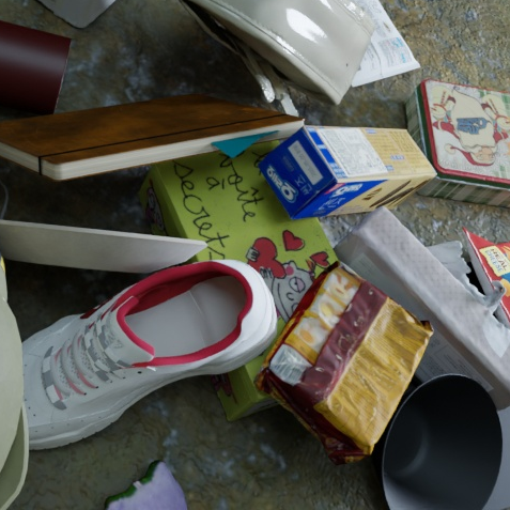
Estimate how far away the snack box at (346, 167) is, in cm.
84.8
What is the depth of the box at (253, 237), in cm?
82.0
